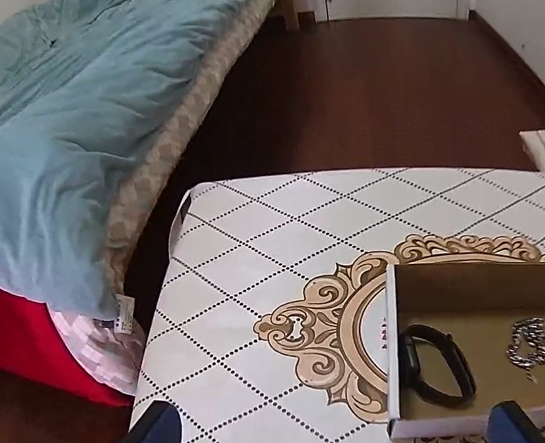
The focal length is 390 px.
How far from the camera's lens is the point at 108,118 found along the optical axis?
50.7cm

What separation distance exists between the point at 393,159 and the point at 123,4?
4.102 ft

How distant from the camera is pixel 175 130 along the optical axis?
2.223 ft

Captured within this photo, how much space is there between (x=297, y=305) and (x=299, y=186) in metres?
0.17

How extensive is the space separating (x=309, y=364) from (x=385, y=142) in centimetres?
104.9

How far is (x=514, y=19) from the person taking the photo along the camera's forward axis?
1.40 m

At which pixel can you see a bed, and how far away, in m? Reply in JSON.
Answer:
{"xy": [31, 116], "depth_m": 0.454}

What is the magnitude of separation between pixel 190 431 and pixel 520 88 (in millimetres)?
1762

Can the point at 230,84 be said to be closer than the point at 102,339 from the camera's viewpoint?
No

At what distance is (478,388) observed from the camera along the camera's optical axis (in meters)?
0.26

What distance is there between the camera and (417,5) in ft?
6.60

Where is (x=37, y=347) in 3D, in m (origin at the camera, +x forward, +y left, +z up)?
(0.509, 0.380, -0.175)

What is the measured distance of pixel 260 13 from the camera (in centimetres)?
119.1

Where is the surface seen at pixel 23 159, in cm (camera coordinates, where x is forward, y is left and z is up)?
(40.3, 30.7, 9.0)

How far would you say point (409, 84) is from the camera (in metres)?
1.49

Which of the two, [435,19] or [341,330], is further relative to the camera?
[435,19]

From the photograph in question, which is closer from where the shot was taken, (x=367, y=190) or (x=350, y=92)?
(x=367, y=190)

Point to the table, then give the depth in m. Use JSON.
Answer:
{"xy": [266, 255], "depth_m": 0.410}

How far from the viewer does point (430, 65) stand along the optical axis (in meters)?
1.59
